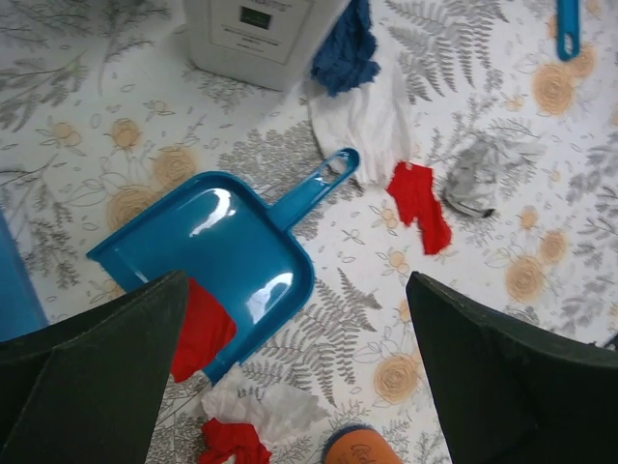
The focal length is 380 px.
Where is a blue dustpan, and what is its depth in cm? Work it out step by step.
Location: (213, 231)
Edges: (196, 176), (308, 296)
Size in pixels = sqrt((308 - 196)^2 + (296 - 176)^2) = 164 px
Actual size ≈ 11.2 cm
Depth = focal length * actual size / size in pixels = 380 * 11.2 / 164 = 26.0 cm
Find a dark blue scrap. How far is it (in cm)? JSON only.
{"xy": [344, 67], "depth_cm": 26.1}
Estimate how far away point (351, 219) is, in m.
0.30
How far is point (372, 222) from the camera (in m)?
0.30
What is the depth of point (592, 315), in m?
0.36
